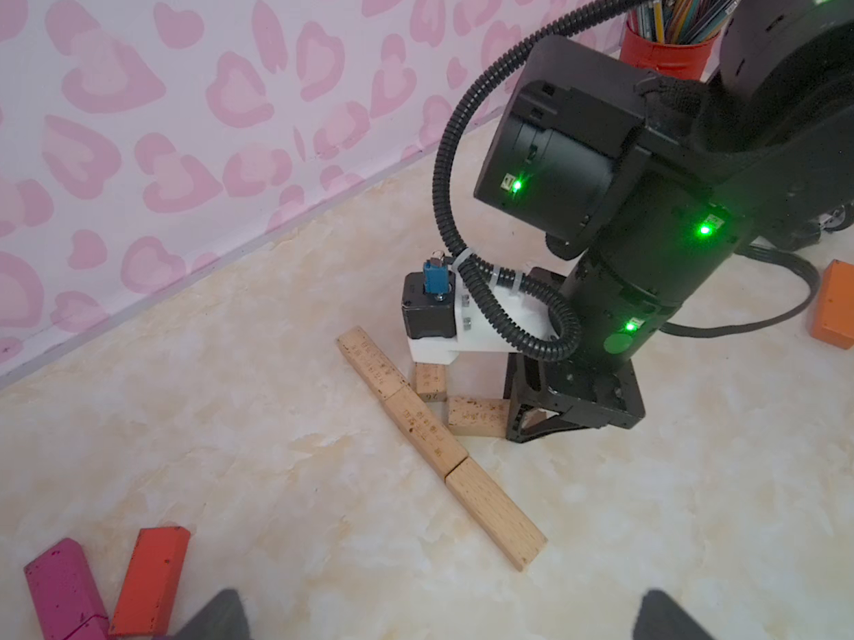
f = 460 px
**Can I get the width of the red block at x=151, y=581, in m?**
Around 0.034 m across.

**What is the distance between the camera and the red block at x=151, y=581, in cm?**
That's 29.7 cm.

